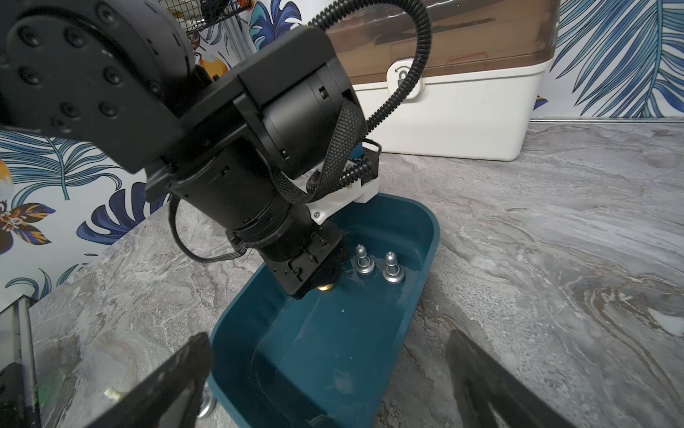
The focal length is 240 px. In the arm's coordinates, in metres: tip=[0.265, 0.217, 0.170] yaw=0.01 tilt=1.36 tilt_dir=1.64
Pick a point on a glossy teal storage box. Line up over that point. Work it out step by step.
Glossy teal storage box: pixel (307, 355)
Going straight down, the gripper lands at: (372, 415)
Offset right in the picture ~ -0.071 m
Offset up in the picture ~ 0.063 m
Picture right, in the arm's axes = (cos(yaw), sin(yaw)) = (cos(0.01), sin(0.01)) = (1.000, 0.010)
Picture up, in the arm's axes = (-sin(yaw), cos(yaw)) = (-0.010, 1.000)
Move = offset right * picture right + offset up * picture up = -0.071 * (1.000, 0.010) + 0.063 * (-0.010, 1.000) = (-0.072, 0.062) m
New position = tip + move = (0.265, 0.217) + (-0.072, 0.062) = (0.193, 0.279) m
Distance to move = sqrt((-0.072)**2 + 0.062**2) = 0.095 m
Lined up before the move (within 0.02 m)? 0.095 >= 0.02, so no
